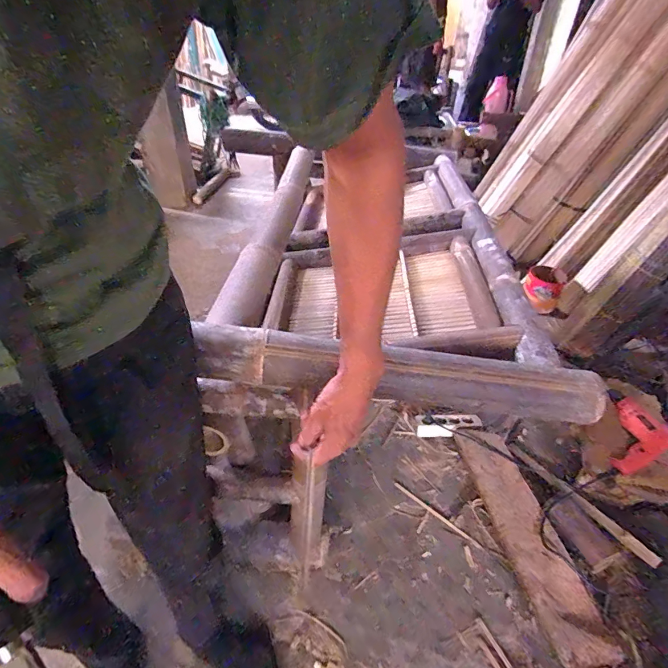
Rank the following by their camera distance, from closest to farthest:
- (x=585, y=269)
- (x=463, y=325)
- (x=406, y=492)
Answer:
(x=463, y=325) → (x=406, y=492) → (x=585, y=269)

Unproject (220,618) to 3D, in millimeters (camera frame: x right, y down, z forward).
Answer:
(-225, 568, 850)

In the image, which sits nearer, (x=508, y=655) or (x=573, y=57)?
(x=508, y=655)

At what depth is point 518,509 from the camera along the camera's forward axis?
987 mm

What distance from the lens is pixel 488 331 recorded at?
0.745 m

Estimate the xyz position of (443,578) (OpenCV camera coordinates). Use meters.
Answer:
(0.247, 0.545, 0.926)

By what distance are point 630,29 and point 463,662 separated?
2.176 metres

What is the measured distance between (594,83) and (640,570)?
1773 mm

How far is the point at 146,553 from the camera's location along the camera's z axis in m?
0.893

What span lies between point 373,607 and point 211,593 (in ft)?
1.108

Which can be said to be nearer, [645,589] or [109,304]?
[109,304]

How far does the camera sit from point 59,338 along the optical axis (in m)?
0.353

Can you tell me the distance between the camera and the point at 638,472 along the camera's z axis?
981 millimetres

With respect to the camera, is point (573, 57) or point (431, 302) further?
point (573, 57)

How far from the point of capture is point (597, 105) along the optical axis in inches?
62.68

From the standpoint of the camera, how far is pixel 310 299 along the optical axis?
3.228 ft

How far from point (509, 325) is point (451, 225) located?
475mm

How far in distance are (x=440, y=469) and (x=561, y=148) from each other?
1527 millimetres

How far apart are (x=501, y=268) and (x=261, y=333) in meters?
0.533

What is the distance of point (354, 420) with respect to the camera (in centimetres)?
46.0

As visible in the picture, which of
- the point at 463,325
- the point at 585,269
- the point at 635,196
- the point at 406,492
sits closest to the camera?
the point at 463,325

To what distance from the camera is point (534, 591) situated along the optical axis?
0.872m

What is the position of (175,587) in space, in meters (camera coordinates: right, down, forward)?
(-0.321, 0.516, 0.865)
